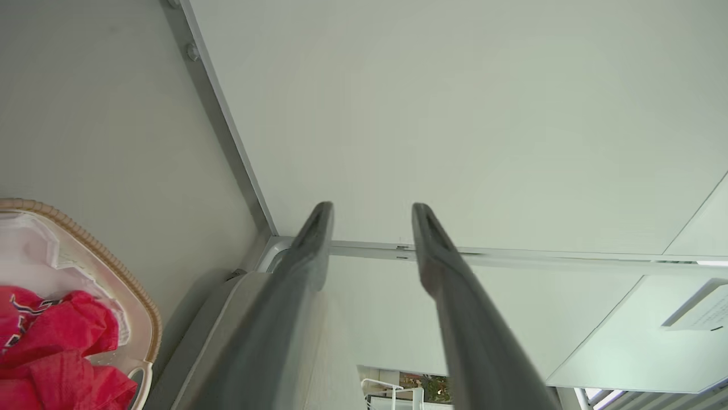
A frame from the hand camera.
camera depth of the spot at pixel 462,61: 20 inches
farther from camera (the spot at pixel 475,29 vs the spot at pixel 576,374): The spot at pixel 576,374
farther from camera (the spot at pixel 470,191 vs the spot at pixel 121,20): The spot at pixel 470,191
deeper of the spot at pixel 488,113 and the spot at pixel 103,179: The spot at pixel 488,113
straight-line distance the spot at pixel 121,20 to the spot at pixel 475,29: 24 inches
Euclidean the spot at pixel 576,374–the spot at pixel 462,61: 63 inches
